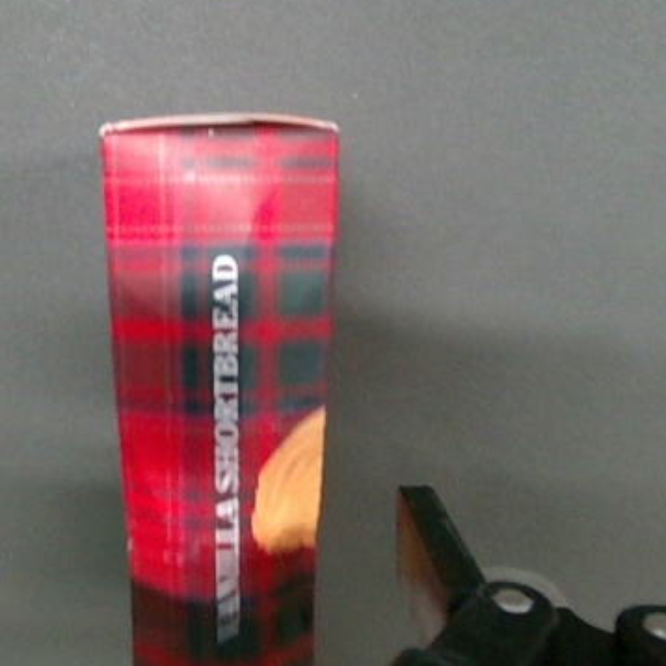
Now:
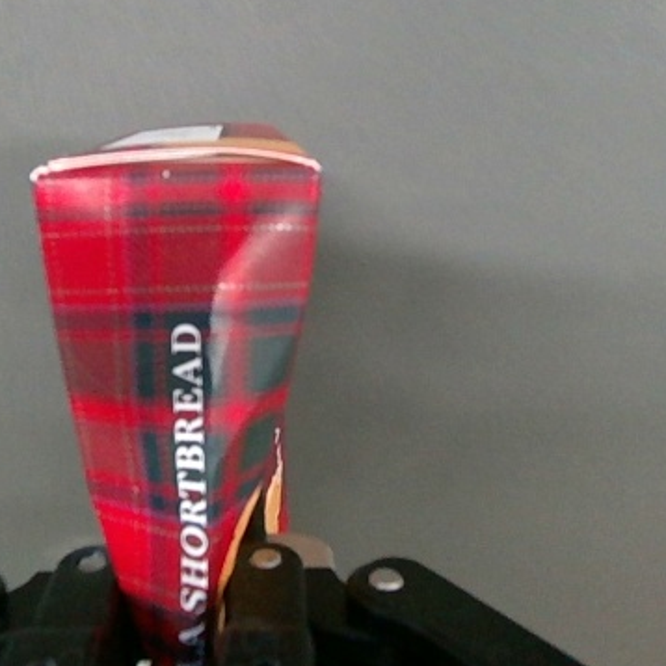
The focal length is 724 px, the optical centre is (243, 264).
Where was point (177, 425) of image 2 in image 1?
moved
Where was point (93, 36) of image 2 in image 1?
hidden
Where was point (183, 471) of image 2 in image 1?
moved
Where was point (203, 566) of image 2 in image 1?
moved
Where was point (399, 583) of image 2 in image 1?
on the gripper
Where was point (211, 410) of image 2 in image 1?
moved
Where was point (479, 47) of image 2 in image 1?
[627, 142]
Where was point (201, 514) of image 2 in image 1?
moved
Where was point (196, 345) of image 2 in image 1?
moved
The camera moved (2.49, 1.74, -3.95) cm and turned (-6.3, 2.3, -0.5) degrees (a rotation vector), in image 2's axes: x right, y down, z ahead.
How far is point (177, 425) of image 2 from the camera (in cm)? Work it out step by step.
Match in image 1: it moved, so can't triangulate
Depth by eye ≈ 10.0 cm
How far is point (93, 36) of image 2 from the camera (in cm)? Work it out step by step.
Match in image 1: hidden, so can't triangulate
Depth by eye ≈ 25.4 cm
